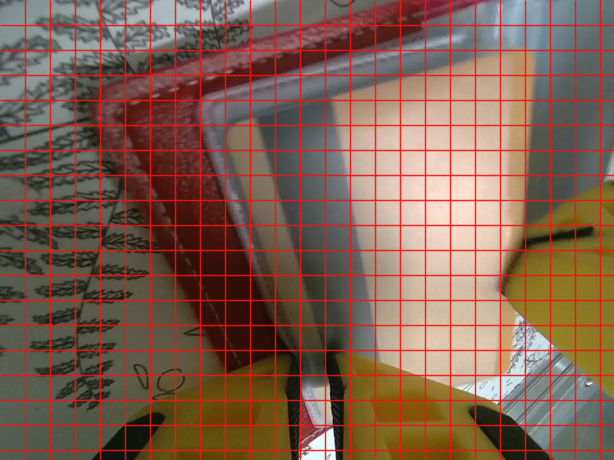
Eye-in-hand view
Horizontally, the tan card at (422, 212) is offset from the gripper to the right.
